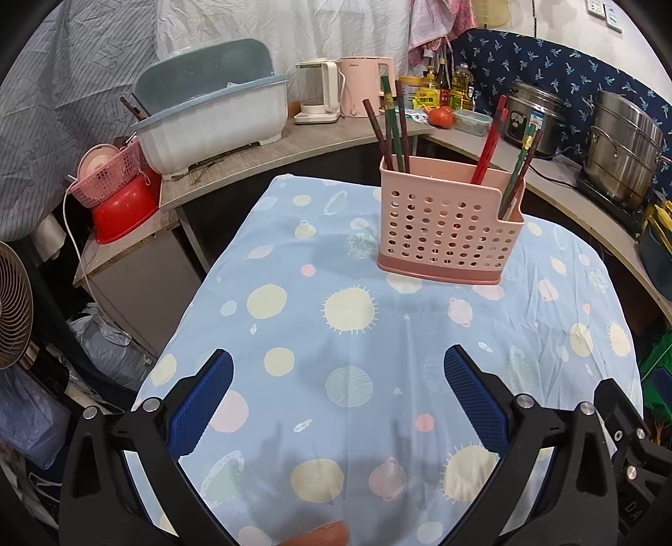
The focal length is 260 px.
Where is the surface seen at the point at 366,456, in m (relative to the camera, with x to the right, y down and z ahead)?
(0.028, 0.168, 0.192)

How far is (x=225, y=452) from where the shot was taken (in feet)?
0.62

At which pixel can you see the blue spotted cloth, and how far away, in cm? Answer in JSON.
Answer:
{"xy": [349, 349], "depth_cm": 27.5}

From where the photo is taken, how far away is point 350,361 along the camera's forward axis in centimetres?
26.5

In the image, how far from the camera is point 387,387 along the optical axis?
0.791 ft

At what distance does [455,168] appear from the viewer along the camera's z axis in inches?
11.10

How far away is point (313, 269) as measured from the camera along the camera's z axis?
35.7 cm

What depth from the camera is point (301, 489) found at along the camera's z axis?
16.9 cm

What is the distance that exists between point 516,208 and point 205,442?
0.45m

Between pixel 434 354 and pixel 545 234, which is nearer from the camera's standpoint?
pixel 434 354

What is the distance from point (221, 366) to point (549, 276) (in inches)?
17.52

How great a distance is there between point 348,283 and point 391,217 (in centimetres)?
10.2

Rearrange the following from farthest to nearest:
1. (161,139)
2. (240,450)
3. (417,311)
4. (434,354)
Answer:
(161,139) → (417,311) → (434,354) → (240,450)

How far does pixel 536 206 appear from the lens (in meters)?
0.53

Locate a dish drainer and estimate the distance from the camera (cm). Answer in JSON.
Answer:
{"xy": [214, 111], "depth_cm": 45.5}

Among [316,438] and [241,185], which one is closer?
[316,438]

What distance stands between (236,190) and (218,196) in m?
0.04

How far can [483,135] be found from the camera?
0.75m

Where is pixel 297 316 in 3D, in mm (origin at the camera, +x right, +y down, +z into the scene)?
(-47, 53, 307)
